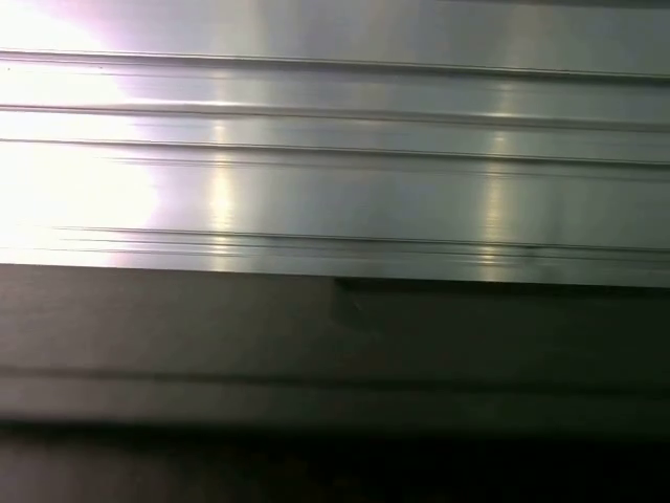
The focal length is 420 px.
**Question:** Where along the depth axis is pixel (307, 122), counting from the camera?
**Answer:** 8.3in

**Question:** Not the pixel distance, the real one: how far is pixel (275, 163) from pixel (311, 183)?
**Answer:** 0.8in

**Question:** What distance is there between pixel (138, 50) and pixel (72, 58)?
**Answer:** 1.3in

